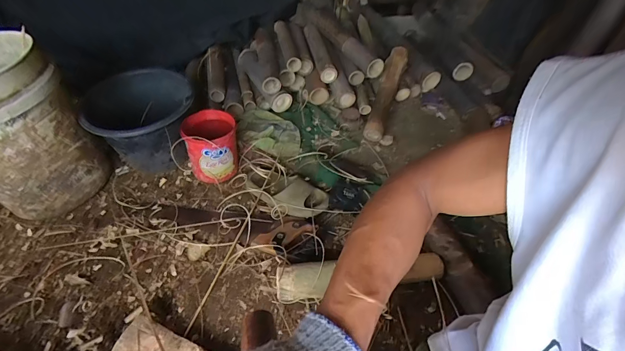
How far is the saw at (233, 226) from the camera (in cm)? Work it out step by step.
Edge pixels: (154, 215), (311, 237)
True size ≈ 40.4 cm
Size in the image = √((311 − 154)² + (237 − 215)²) = 159 px
Focal length ≈ 340 px
Depth = focal length × true size ÷ size in the image = 340 × 40.4 ÷ 159 = 86.4 cm
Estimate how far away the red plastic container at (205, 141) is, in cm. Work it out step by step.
Edge pixels: (209, 109), (209, 183)
True size ≈ 20.9 cm
Size in the image = 183 − 109 = 74 px
Depth = focal length × true size ÷ size in the image = 340 × 20.9 ÷ 74 = 96.0 cm
